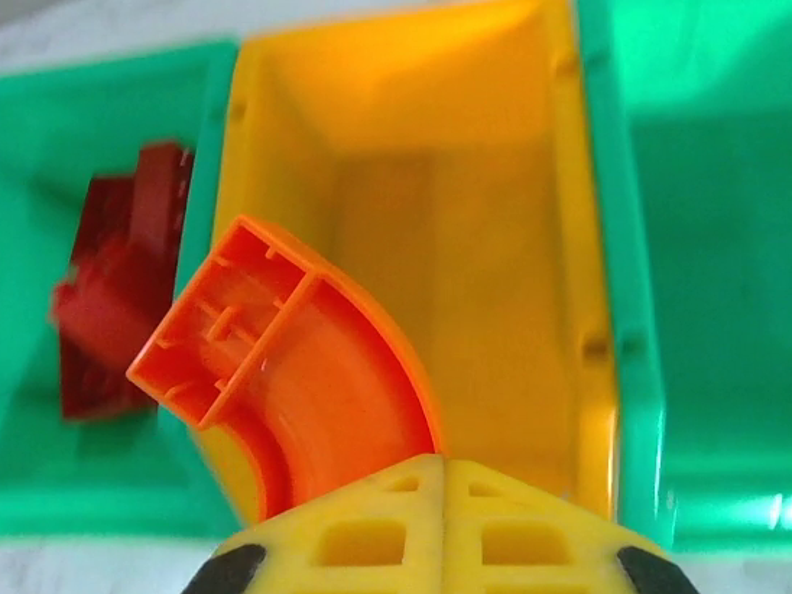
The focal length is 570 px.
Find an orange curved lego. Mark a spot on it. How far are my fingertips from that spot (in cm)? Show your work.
Where the fingertips would meet: pixel (444, 490), depth ≈ 9.3 cm
Orange curved lego: pixel (275, 353), depth ≈ 9.9 cm
Ahead = object depth − fingertip depth = 9.9 − 9.3 = 0.6 cm
Right of the fingertips ≈ -2.9 cm
Down from the fingertips ≈ -2.2 cm
Total distance = √(ahead² + right² + down²) = √(0.6² + (-2.9)² + (-2.2)²) = 3.7 cm
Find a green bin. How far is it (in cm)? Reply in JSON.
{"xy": [745, 77], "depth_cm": 21.9}
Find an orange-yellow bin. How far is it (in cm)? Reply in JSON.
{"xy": [414, 142], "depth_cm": 26.1}
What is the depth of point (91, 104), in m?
0.231
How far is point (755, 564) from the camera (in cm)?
19.4
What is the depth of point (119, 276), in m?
0.213
